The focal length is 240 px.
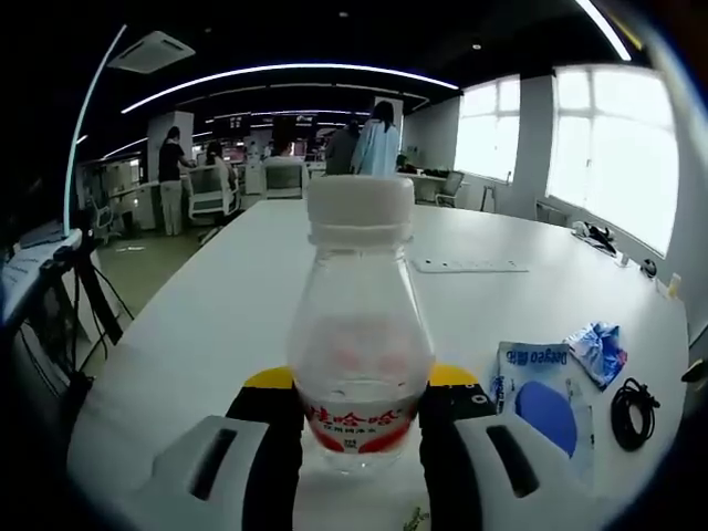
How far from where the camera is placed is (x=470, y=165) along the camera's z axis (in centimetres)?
382.6

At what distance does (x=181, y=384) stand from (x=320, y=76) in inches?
219.41

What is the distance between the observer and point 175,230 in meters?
2.377

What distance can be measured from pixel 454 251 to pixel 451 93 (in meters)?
5.430

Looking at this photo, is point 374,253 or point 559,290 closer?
point 374,253

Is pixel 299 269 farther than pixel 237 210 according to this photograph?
No

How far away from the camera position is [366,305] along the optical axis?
0.066 m

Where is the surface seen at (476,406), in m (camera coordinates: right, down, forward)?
(0.040, 0.050, 0.063)

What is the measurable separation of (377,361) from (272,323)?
0.737ft

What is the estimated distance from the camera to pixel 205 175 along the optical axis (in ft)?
6.199

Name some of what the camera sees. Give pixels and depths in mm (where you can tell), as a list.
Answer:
- crumpled blue packet [596,353]
- clear plastic bottle [358,343]
- white table [222,321]: 247 mm
- blue-and-clear blister pack [542,405]
- coiled black cable [632,413]

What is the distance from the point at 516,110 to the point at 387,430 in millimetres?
4117

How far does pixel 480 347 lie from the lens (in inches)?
9.31

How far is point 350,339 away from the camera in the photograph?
0.218ft

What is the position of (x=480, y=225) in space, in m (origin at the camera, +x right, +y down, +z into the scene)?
(0.436, -0.139, 0.767)

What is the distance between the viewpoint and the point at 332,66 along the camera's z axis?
2994 mm

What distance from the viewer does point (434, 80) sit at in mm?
3342

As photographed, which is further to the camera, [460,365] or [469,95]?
[469,95]
